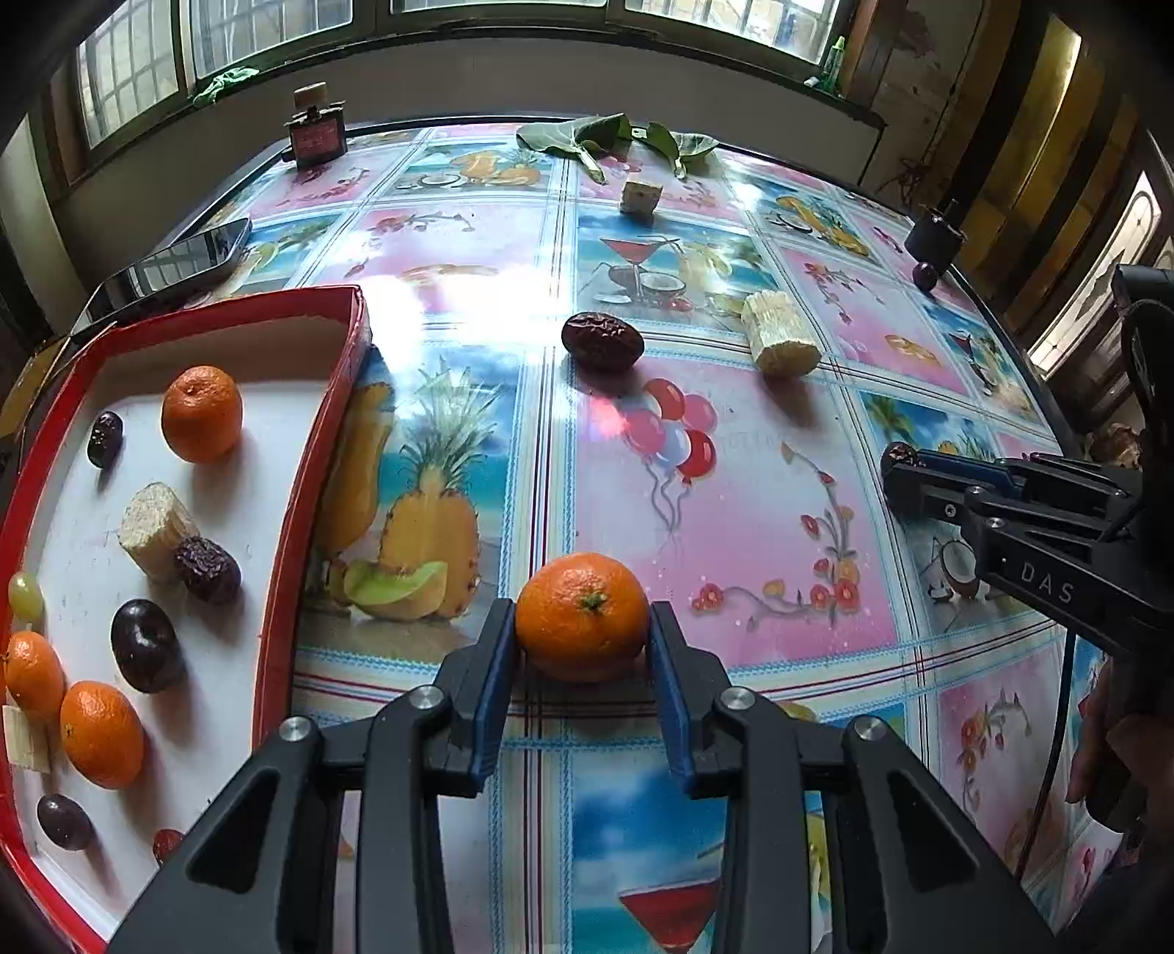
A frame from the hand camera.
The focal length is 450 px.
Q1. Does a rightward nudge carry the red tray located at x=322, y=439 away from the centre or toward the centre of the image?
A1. toward the centre

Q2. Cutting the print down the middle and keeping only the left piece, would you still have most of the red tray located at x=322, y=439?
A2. yes

